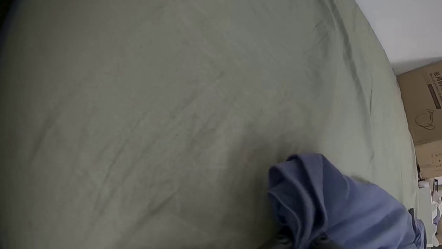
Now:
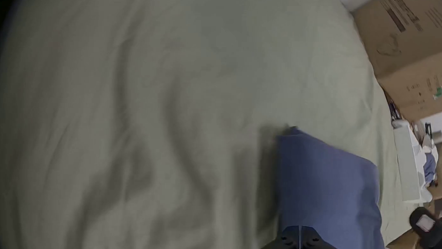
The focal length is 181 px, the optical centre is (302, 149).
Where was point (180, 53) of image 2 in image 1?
[380, 160]
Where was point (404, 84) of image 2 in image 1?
[430, 153]
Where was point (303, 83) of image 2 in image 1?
[400, 170]
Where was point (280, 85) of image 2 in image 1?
[397, 176]
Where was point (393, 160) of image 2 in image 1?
[418, 214]
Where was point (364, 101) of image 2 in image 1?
[411, 173]
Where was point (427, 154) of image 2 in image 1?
[434, 208]
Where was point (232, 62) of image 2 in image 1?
[389, 164]
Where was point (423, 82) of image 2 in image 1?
out of view
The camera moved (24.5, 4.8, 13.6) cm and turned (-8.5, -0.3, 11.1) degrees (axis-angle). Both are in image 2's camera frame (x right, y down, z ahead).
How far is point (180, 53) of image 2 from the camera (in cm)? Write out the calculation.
In image 1: (380, 160)
Lens distortion: too large to triangulate
Estimated depth ≈ 13.6 cm
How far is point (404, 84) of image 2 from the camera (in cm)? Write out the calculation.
In image 1: (430, 153)
Lens distortion: too large to triangulate
Estimated depth ≈ 71.0 cm
